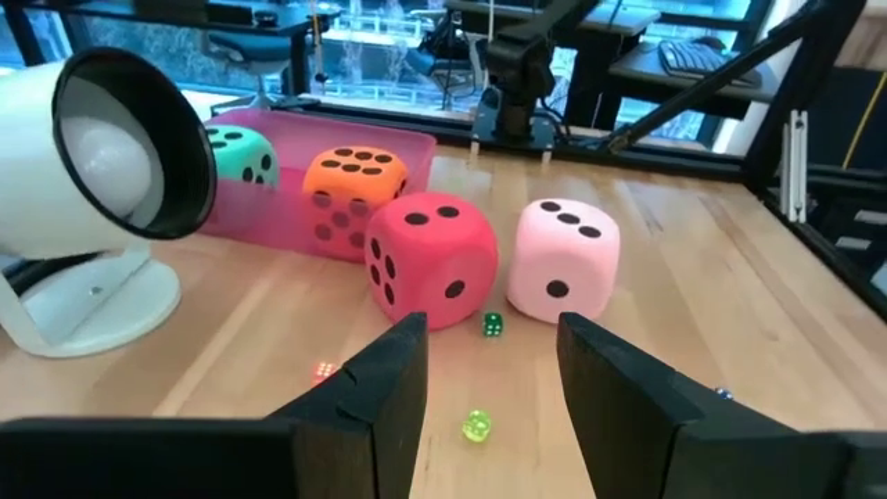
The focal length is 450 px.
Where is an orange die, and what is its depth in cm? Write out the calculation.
Position in the image: (358, 172)
Edges: (309, 166), (404, 182)
Apparent size = √((404 - 309)² + (182 - 166)²) = 96 px
Physical size ≈ 8.7 cm
Distance = focal length · physical size / apparent size = 450 · 8.7 / 96 = 40.8 cm
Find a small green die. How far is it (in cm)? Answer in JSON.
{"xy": [478, 423], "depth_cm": 28.3}
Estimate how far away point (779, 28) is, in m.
0.573
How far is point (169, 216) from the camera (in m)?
0.306
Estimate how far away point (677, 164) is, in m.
0.679
